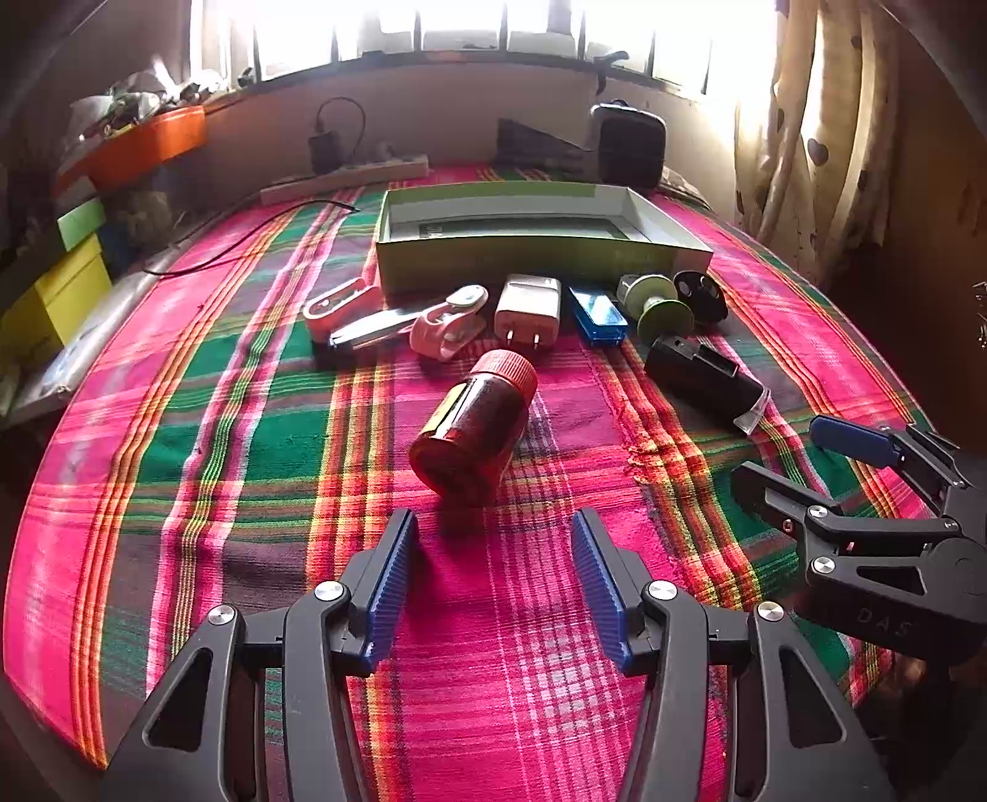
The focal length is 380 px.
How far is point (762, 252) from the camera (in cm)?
36.4
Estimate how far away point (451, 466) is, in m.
0.119
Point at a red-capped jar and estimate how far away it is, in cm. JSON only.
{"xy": [472, 423], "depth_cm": 12.1}
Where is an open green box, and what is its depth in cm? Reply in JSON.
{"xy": [537, 238], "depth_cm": 21.3}
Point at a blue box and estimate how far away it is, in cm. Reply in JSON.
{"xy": [597, 315], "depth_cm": 19.4}
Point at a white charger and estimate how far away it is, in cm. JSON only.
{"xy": [528, 309], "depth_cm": 18.6}
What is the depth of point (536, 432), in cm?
15.7
